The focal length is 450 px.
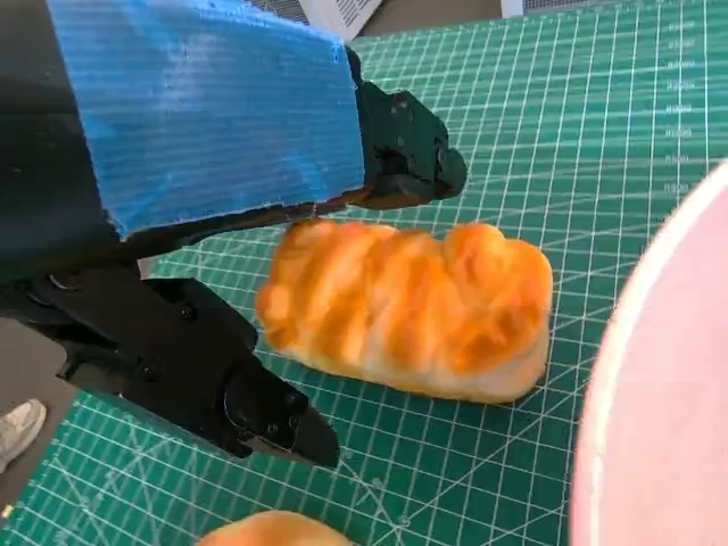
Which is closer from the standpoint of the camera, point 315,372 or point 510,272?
point 510,272

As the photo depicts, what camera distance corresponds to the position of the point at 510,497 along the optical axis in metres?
0.143

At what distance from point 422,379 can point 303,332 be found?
1.80 inches

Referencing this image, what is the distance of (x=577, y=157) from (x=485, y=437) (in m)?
0.130

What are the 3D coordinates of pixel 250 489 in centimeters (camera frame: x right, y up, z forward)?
(-4.4, -8.4, 17.4)

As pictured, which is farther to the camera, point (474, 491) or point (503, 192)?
point (503, 192)

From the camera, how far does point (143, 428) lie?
0.207 meters

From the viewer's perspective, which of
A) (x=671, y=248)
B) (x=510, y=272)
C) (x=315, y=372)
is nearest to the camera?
(x=671, y=248)

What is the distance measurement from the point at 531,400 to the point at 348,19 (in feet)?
5.148

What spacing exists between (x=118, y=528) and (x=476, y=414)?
0.156 meters

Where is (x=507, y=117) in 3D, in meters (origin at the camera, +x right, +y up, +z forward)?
(0.074, 0.080, 0.225)

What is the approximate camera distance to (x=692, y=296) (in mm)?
77

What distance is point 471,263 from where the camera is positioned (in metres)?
0.141

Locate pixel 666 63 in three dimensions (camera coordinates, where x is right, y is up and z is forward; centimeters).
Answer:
(14.3, 10.0, 20.8)

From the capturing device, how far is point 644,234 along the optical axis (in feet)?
0.561

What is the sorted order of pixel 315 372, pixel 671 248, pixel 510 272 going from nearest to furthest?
pixel 671 248 → pixel 510 272 → pixel 315 372

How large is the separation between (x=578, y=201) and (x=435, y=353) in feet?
0.329

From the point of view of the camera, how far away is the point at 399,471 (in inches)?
6.25

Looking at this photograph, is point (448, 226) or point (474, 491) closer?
point (474, 491)

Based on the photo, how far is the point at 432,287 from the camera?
0.143 m

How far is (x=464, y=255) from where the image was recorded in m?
0.143

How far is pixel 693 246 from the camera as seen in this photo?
0.071m

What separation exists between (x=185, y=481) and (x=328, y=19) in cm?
149.8
